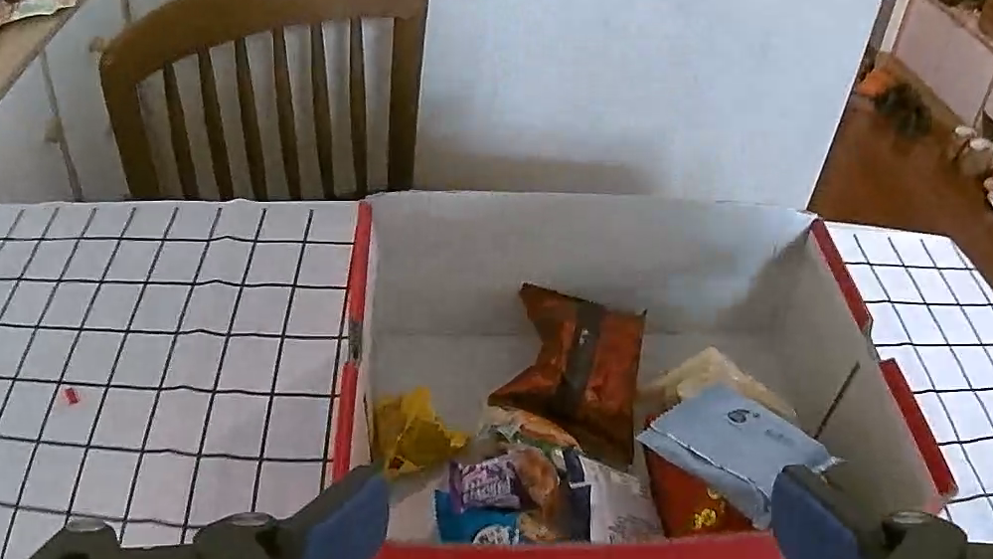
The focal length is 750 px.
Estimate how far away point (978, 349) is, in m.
0.55
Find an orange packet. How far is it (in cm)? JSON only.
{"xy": [579, 372], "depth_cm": 41.6}
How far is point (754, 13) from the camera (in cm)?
118.5
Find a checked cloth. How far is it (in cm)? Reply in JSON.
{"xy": [42, 333], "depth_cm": 41.5}
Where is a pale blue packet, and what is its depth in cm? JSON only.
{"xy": [738, 443], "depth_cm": 34.9}
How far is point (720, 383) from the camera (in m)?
0.42
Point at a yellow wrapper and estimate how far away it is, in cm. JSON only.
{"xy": [411, 428], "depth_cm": 38.2}
